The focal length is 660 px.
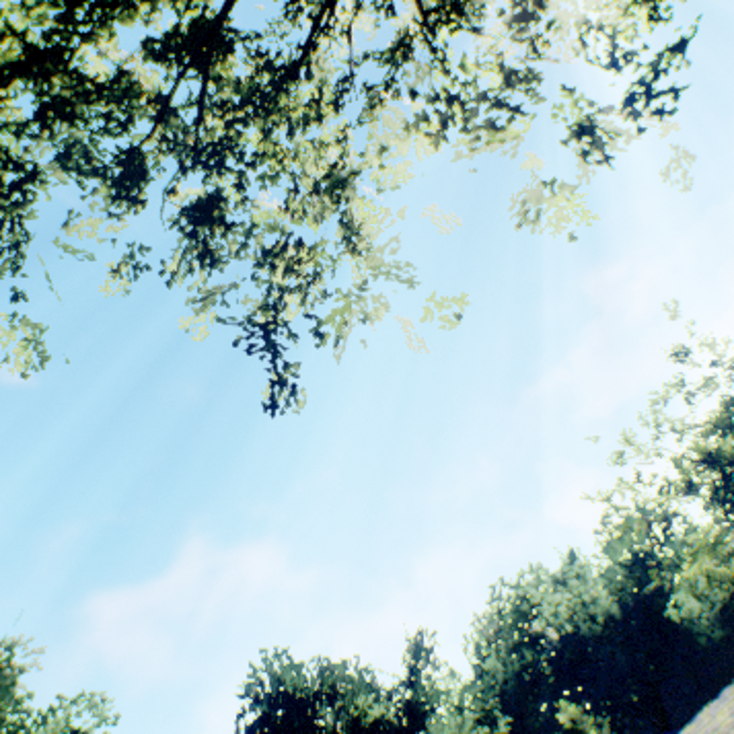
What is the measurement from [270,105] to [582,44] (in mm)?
5882

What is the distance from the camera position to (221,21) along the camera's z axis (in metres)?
7.30

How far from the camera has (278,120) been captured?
11.6 meters

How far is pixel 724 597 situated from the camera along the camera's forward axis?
79181mm

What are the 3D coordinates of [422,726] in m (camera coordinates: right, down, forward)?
(3.87, 28.01, 52.66)

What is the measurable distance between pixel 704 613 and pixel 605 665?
481 inches

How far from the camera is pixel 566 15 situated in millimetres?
9246

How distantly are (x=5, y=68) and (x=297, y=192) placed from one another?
185 inches

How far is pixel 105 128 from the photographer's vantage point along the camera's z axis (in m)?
8.93

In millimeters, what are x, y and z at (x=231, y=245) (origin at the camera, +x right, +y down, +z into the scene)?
(-2294, -2005, 10549)

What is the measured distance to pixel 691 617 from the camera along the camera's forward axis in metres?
78.6

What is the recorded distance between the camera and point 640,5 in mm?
10944

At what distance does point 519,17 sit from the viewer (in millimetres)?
8965

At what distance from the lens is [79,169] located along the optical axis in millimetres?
8056

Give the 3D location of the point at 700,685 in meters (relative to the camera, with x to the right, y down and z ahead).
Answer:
(38.48, 37.45, 82.88)
